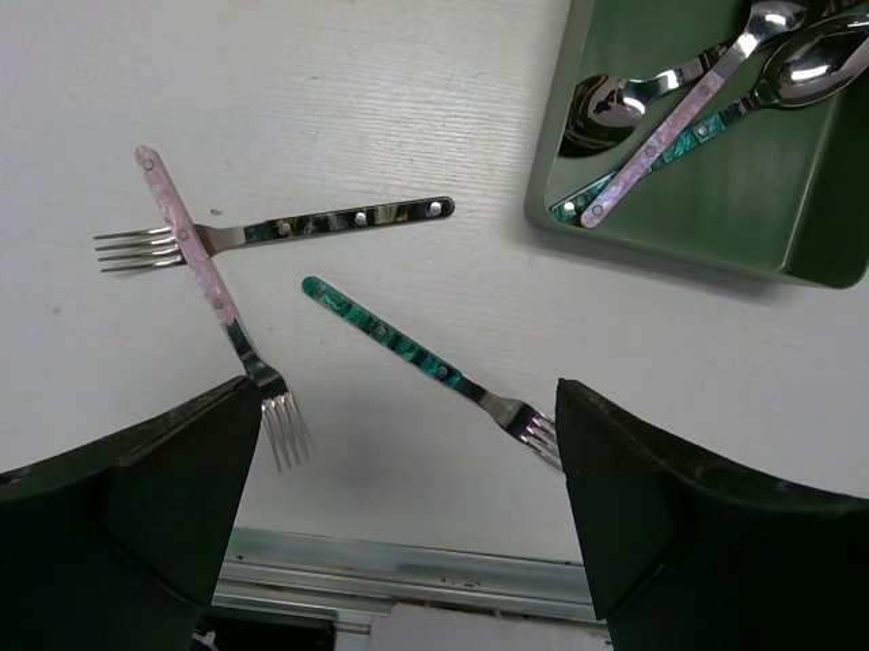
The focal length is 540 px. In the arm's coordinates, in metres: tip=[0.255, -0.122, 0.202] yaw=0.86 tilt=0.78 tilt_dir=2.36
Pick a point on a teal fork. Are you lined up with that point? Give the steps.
Teal fork: at (409, 350)
Spot straight below the gripper: (397, 324)
Gap right in the picture ≈ 0.007 m
Gap up in the picture ≈ -0.016 m
Picture right, in the arm's axes = (cos(yaw), sin(yaw)) = (cos(0.86), sin(0.86)) = (0.652, 0.758)
Picture up, in the arm's axes = (-sin(yaw), cos(yaw)) = (-0.758, 0.652)
Move = gap right × picture right + gap up × picture up = 0.007 × (0.652, 0.758) + (-0.016) × (-0.758, 0.652) = (0.017, -0.005) m
New position = tip + move = (0.255, -0.122) + (0.017, -0.005) = (0.272, -0.127) m
Distance to move = √(0.017² + (-0.005)²) = 0.018 m
Lined up (within 0.02 m)? 0.018 < 0.02, so yes
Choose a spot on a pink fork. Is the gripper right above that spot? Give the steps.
Pink fork: at (205, 271)
Spot straight below the gripper: (397, 324)
Gap right in the picture ≈ -0.119 m
Gap up in the picture ≈ 0.034 m
Picture right, in the arm's axes = (cos(yaw), sin(yaw)) = (cos(0.86), sin(0.86)) = (0.652, 0.758)
Picture up, in the arm's axes = (-sin(yaw), cos(yaw)) = (-0.758, 0.652)
Move = gap right × picture right + gap up × picture up = -0.119 × (0.652, 0.758) + 0.034 × (-0.758, 0.652) = (-0.103, -0.068) m
New position = tip + move = (0.255, -0.122) + (-0.103, -0.068) = (0.152, -0.190) m
Distance to move = √((-0.103)² + (-0.068)²) = 0.123 m
Lined up (within 0.02 m)? 0.123 ≥ 0.02, so no
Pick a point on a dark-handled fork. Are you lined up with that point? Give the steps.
Dark-handled fork: at (341, 221)
Spot straight below the gripper: (397, 324)
Gap right in the picture ≈ -0.034 m
Gap up in the picture ≈ 0.063 m
Picture right, in the arm's axes = (cos(yaw), sin(yaw)) = (cos(0.86), sin(0.86)) = (0.652, 0.758)
Picture up, in the arm's axes = (-sin(yaw), cos(yaw)) = (-0.758, 0.652)
Move = gap right × picture right + gap up × picture up = -0.034 × (0.652, 0.758) + 0.063 × (-0.758, 0.652) = (-0.070, 0.015) m
New position = tip + move = (0.255, -0.122) + (-0.070, 0.015) = (0.185, -0.107) m
Distance to move = √((-0.070)² + 0.015²) = 0.072 m
Lined up (within 0.02 m)? 0.072 ≥ 0.02, so no
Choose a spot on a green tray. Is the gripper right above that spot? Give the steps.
Green tray: at (801, 204)
Spot straight below the gripper: (397, 324)
Gap right in the picture ≈ 0.259 m
Gap up in the picture ≈ 0.076 m
Picture right, in the arm's axes = (cos(yaw), sin(yaw)) = (cos(0.86), sin(0.86)) = (0.652, 0.758)
Picture up, in the arm's axes = (-sin(yaw), cos(yaw)) = (-0.758, 0.652)
Move = gap right × picture right + gap up × picture up = 0.259 × (0.652, 0.758) + 0.076 × (-0.758, 0.652) = (0.111, 0.246) m
New position = tip + move = (0.255, -0.122) + (0.111, 0.246) = (0.366, 0.124) m
Distance to move = √(0.111² + 0.246²) = 0.270 m
Lined up (within 0.02 m)? 0.270 ≥ 0.02, so no
